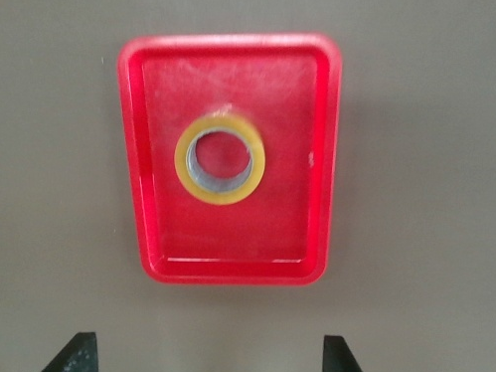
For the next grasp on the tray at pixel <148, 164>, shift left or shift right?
left

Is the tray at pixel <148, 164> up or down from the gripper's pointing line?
up

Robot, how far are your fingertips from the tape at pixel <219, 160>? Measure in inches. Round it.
15

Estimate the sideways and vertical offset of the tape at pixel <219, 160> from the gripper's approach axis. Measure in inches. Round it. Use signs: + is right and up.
-1, 3

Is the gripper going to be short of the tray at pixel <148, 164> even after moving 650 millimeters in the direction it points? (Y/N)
N

